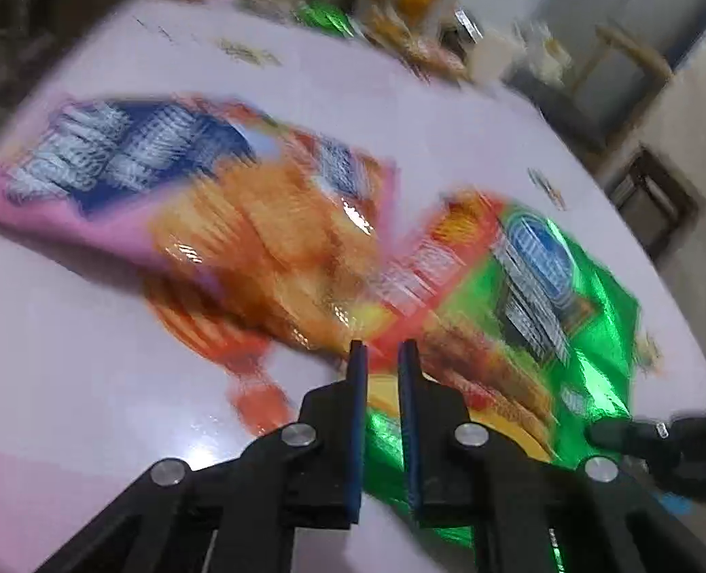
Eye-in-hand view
does the pink bag at (185, 179) exceed 4 inches in distance from the camera
=> Yes.
How far from the camera would you say the bench at (35, 356) is?
=> 4.8 inches.
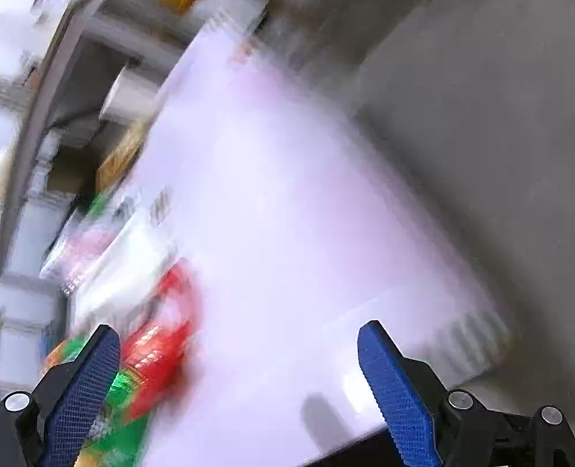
does the point at (474, 11) exceed 10 inches in distance from the camera
=> Yes.
How far from the camera would you say the point at (217, 318) is?
=> 9.4 inches.
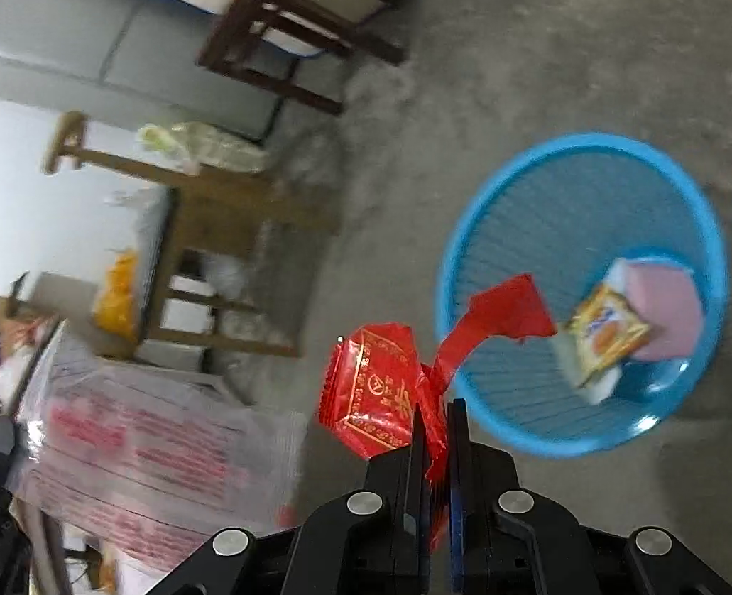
does the point at (706, 421) exceed 20 inches in distance from the camera
=> No.
How far from the camera would you say the point at (519, 572) is?
=> 2.4 inches.
